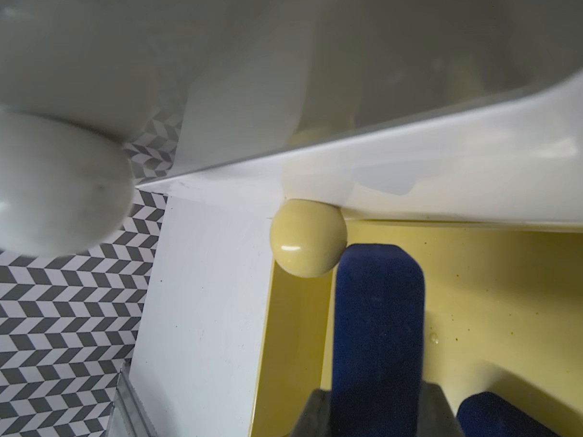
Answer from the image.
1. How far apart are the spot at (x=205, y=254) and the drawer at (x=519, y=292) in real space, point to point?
379mm
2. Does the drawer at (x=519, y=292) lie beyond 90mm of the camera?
Yes
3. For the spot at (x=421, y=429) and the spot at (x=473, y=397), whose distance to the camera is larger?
The spot at (x=473, y=397)
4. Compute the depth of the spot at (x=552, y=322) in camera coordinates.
129mm
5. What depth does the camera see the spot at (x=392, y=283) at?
75mm
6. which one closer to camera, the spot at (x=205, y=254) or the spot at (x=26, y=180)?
The spot at (x=26, y=180)
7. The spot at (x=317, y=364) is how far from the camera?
243mm
